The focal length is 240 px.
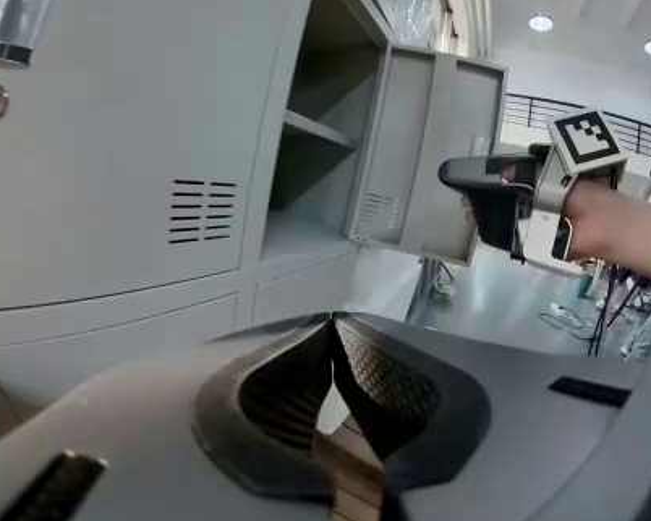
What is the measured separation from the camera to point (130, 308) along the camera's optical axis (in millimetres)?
191

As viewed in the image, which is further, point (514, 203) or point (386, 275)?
point (386, 275)

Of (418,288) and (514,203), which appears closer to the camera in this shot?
(514,203)

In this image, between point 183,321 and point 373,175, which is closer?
point 183,321

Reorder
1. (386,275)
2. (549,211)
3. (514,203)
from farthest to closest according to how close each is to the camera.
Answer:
(386,275)
(514,203)
(549,211)

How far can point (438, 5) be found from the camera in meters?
2.39

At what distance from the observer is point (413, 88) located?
38.9 centimetres

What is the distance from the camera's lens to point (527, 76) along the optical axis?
3.33 m

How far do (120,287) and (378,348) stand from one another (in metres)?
0.21

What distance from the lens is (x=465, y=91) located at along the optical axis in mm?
360

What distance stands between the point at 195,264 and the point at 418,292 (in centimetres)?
129.7

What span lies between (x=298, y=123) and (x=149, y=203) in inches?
10.31

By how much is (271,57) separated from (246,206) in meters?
0.17

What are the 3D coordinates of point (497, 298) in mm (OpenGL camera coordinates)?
(1513, -404, -1965)

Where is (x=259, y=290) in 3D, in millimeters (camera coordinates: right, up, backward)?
(-88, -42, -331)

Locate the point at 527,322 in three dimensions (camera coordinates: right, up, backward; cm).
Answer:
(156.0, -57.2, -165.2)

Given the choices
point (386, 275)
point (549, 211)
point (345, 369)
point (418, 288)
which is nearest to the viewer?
point (345, 369)

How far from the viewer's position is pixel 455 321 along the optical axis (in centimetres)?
159.4

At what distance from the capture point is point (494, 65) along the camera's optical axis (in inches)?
12.55

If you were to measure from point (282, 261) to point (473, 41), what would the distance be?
6321 mm

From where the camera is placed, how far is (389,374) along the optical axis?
0.272 ft

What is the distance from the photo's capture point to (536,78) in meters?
3.22

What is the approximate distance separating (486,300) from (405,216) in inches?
75.73
